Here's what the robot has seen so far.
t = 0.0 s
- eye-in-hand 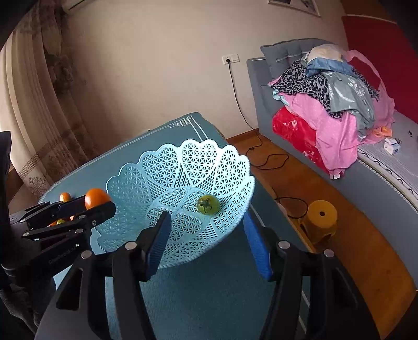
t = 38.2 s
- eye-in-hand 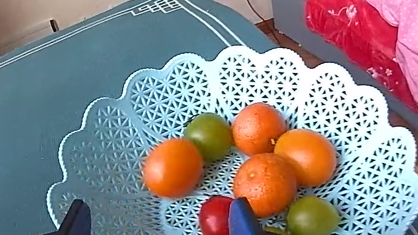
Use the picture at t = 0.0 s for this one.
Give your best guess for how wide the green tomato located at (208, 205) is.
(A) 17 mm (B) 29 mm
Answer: (B)
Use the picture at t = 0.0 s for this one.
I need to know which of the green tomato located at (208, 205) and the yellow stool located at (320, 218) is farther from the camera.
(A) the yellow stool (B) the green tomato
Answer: (A)
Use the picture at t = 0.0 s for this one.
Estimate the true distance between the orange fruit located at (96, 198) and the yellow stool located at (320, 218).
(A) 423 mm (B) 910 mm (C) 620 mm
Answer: (B)
